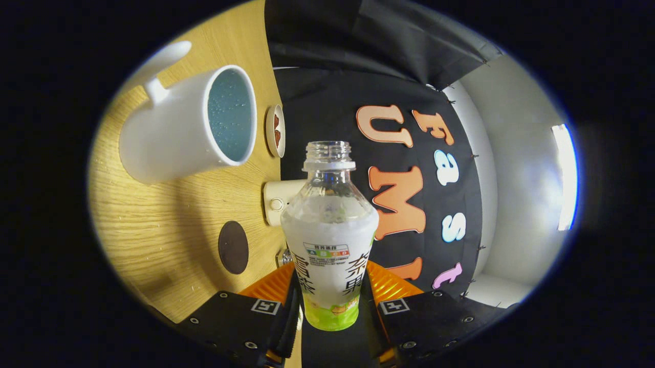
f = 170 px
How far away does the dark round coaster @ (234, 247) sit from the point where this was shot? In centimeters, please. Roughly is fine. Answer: approx. 20 centimeters
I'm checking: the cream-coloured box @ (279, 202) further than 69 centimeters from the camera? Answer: no
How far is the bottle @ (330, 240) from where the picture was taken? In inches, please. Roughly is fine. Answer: approx. 3 inches
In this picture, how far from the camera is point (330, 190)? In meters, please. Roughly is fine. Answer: approx. 0.09 meters
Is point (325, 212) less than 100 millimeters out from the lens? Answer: yes
